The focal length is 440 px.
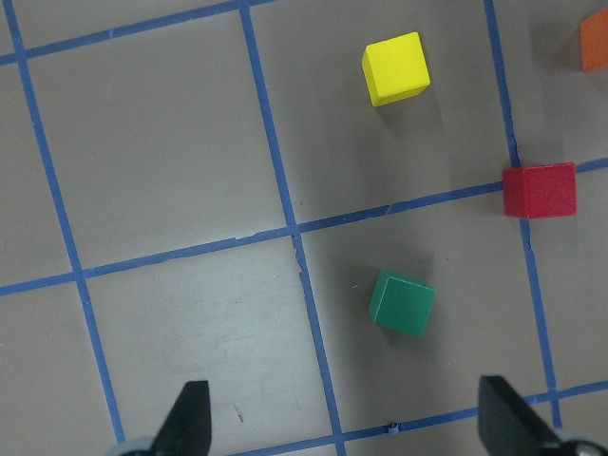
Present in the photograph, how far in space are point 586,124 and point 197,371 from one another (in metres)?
0.494

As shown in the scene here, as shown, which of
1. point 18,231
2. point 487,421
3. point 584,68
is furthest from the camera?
point 18,231

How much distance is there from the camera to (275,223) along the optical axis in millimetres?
473

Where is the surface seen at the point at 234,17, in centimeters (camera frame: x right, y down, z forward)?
(-7.4, -21.9, 45.4)

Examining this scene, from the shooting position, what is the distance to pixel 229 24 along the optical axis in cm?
45.4

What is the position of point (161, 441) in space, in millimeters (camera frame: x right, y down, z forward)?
(-37, 53, 111)

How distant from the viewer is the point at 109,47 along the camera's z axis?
0.459 meters

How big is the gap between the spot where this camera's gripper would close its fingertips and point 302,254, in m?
0.318

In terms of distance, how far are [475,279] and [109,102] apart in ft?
1.420

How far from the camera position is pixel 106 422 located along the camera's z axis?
19.58 inches

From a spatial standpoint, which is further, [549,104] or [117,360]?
[117,360]

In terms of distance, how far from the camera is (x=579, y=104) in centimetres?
45.6

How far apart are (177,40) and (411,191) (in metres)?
0.291

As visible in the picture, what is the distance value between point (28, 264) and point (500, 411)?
1.657 feet

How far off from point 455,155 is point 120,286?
15.25 inches

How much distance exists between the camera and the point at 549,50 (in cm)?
45.1

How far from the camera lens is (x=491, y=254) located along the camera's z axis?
47.2 cm

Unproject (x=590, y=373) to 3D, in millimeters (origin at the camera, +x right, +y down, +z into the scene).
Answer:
(312, 158, 482)

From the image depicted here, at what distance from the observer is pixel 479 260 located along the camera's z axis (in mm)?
473

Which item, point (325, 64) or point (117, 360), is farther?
point (117, 360)

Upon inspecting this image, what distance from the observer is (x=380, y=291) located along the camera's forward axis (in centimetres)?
44.0

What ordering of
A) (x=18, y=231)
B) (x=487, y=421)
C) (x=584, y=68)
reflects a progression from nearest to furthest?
(x=487, y=421)
(x=584, y=68)
(x=18, y=231)

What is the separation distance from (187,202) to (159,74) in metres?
0.137

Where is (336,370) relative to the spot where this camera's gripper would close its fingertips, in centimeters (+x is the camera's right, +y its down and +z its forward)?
(2.1, 9.8, 32.7)

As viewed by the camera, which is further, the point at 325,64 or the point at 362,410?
the point at 362,410

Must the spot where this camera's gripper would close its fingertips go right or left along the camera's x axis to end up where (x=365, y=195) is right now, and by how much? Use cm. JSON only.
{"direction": "right", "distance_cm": 5.0}

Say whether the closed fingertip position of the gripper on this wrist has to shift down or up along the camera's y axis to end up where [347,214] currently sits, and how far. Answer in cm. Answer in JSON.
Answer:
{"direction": "up", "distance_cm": 7.4}
